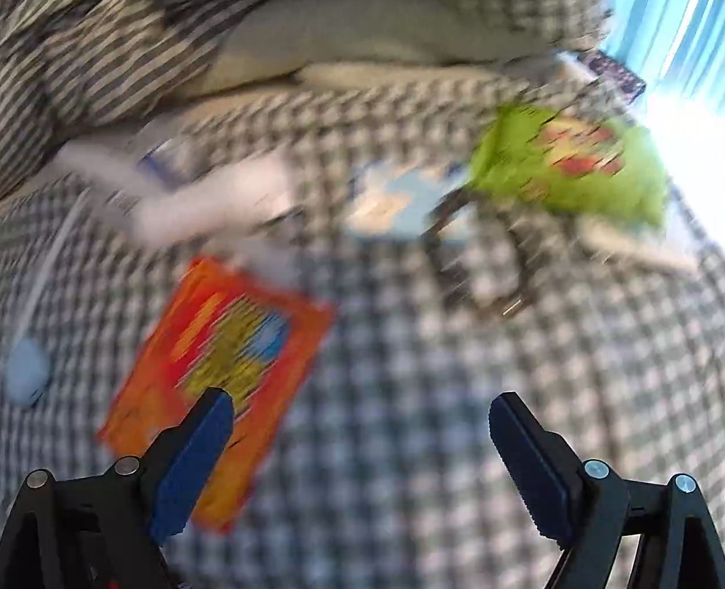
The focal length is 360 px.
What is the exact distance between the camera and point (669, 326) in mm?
165

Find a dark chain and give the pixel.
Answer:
[484, 266]

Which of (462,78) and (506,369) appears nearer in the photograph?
(506,369)

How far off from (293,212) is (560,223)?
0.18m

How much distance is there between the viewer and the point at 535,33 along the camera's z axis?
175 millimetres

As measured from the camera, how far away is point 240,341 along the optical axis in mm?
189

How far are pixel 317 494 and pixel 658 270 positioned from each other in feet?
0.83

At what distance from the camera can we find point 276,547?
0.14 metres

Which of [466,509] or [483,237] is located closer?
[466,509]

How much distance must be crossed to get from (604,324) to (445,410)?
0.362ft

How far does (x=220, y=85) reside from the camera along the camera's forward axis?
281mm

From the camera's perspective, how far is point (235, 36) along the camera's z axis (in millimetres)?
233

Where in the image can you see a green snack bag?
(571, 167)

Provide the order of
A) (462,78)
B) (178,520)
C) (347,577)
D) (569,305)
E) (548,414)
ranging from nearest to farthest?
(178,520)
(347,577)
(548,414)
(569,305)
(462,78)

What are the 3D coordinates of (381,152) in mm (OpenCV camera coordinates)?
(13, -96, 228)

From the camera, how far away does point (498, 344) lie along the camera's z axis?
0.18 metres

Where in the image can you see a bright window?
(710, 22)

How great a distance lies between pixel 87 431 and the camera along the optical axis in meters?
0.17

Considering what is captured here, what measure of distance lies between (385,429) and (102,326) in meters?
0.20

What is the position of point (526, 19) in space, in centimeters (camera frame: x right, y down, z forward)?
(10.6, -17.9, 16.3)
